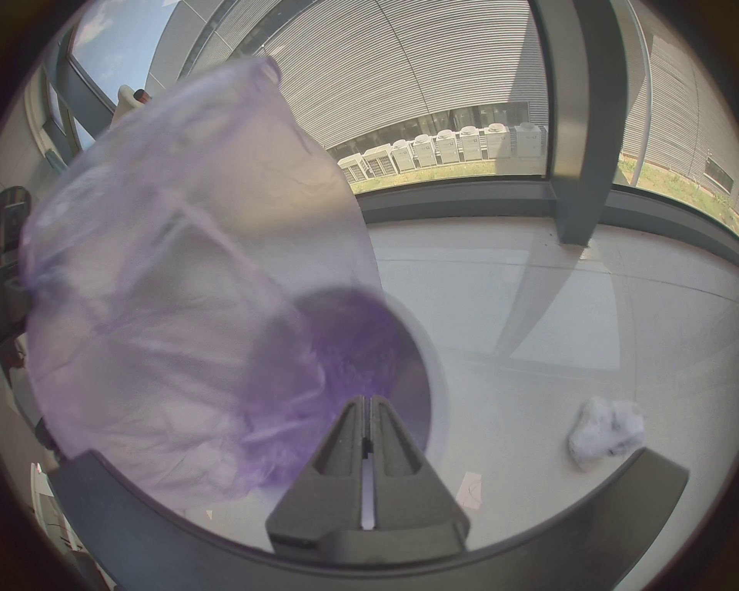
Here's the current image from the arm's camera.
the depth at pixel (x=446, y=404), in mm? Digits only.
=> 295
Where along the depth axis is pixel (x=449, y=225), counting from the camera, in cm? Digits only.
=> 46.1
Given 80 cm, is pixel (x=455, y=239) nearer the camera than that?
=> Yes.
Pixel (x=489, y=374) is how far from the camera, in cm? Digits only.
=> 28.5
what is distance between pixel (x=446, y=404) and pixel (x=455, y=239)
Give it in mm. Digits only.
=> 349
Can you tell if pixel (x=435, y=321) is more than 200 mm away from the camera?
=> Yes.
